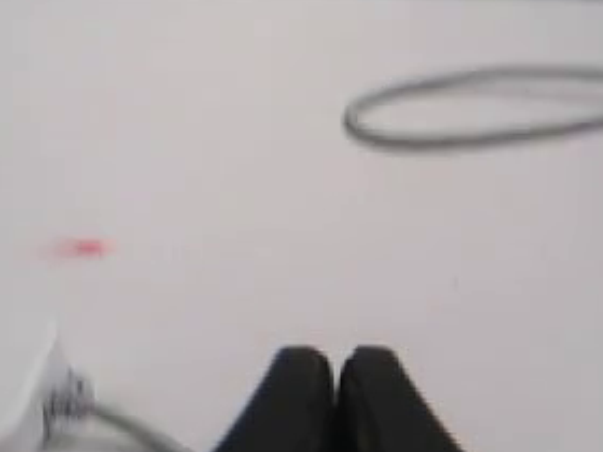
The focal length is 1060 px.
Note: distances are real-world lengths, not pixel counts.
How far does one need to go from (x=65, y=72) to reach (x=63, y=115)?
51 millimetres

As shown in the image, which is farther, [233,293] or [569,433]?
[233,293]

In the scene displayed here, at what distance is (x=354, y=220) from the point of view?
1.656ft

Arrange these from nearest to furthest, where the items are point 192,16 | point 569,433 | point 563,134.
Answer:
point 569,433
point 563,134
point 192,16

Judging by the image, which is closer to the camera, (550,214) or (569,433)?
(569,433)

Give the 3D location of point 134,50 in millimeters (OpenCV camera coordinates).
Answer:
(-102, -108, 650)

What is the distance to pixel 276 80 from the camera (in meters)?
0.612

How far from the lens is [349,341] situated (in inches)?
17.36

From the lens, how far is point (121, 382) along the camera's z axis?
16.82 inches

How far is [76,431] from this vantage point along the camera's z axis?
1.341 ft

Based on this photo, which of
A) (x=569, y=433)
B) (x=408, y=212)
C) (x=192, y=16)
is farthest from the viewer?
(x=192, y=16)

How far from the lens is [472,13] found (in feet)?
2.214

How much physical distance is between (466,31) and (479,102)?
87 millimetres

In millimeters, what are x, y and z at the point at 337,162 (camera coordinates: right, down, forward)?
(18, -33, 544)

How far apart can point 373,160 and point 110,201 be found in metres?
0.134

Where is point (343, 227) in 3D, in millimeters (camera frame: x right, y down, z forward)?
(20, 0, 501)

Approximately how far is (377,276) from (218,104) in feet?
0.567

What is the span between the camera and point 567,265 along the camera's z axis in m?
0.474

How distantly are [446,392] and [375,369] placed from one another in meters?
0.313

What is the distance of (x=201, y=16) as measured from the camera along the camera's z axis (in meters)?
0.685

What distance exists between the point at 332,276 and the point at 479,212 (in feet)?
0.277

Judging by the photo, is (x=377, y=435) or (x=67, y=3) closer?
(x=377, y=435)

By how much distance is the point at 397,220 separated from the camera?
50.4 centimetres
